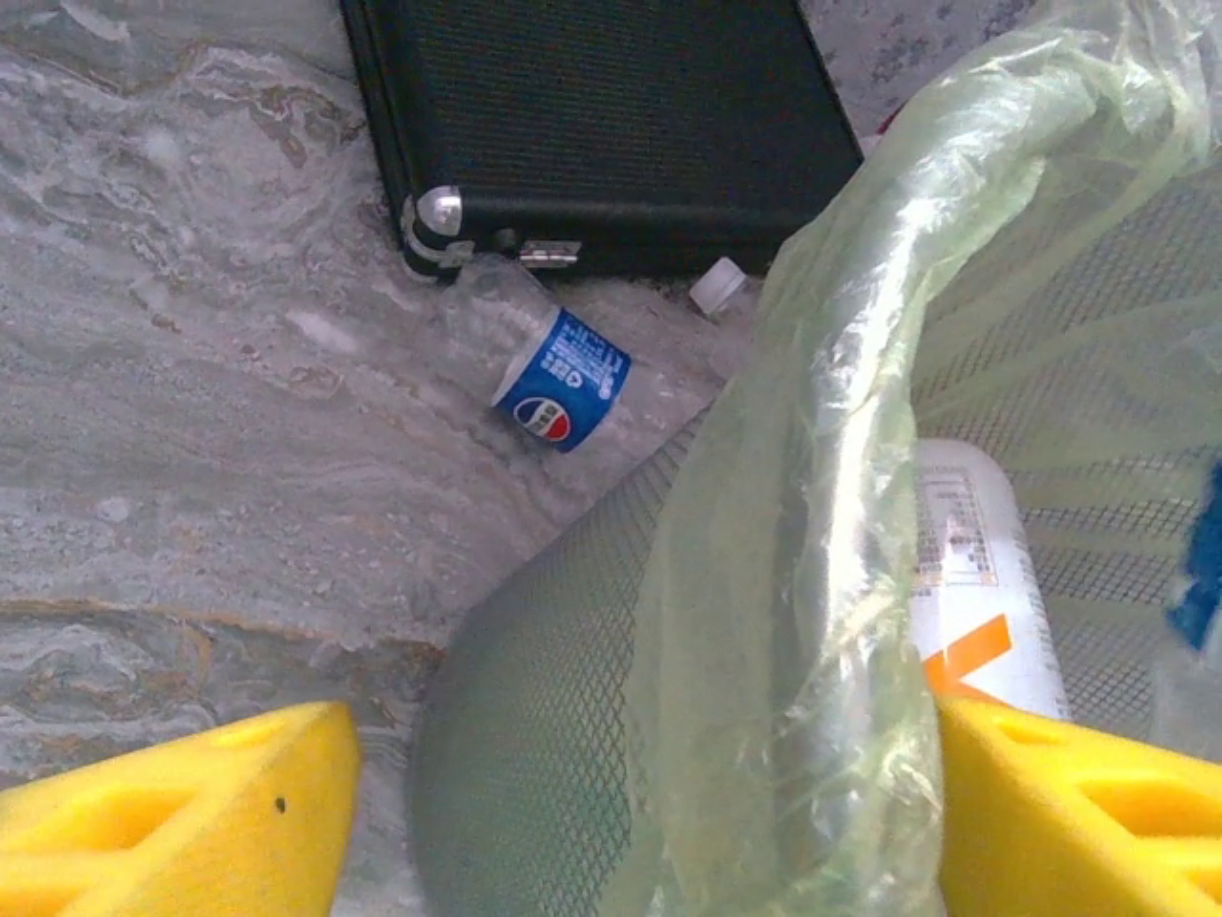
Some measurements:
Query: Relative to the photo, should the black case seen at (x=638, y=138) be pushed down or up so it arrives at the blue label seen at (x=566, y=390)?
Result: down
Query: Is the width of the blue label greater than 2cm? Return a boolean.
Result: true
